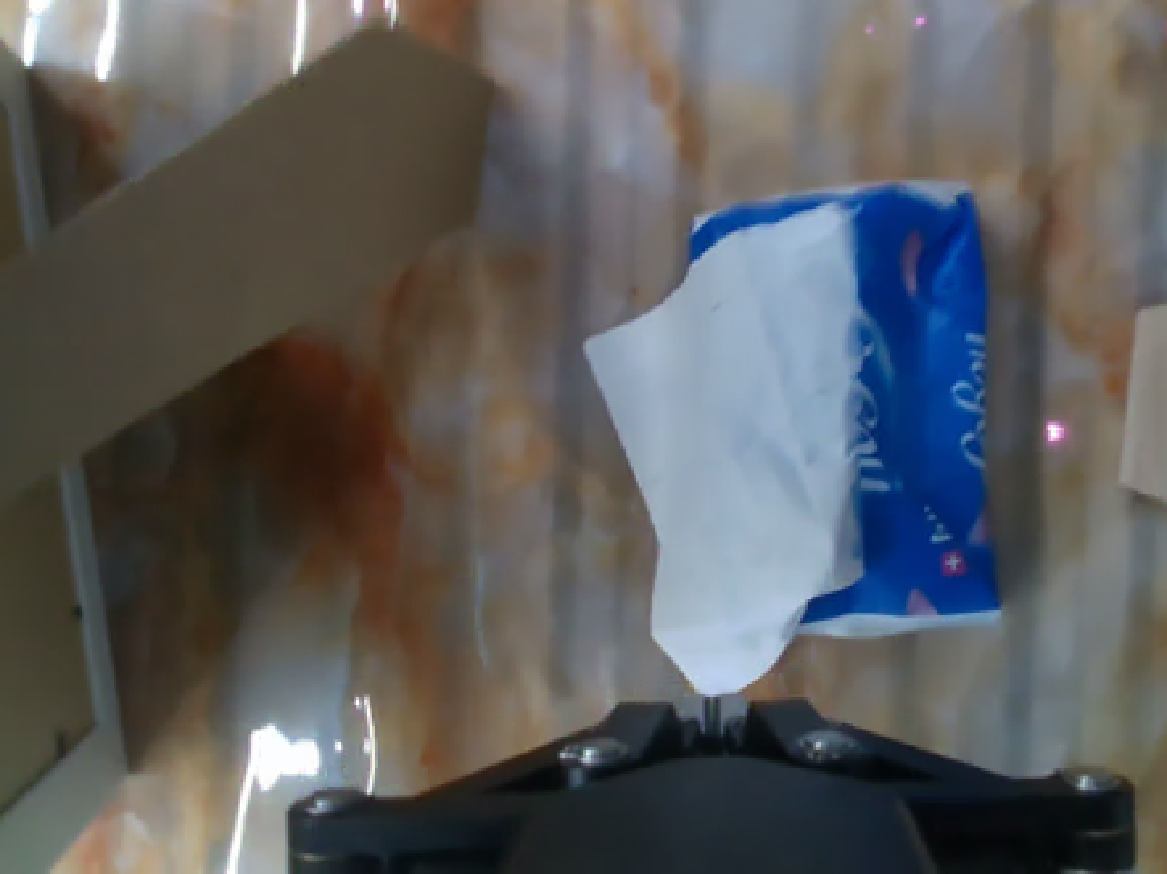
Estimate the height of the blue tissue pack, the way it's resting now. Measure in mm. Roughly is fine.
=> 56 mm
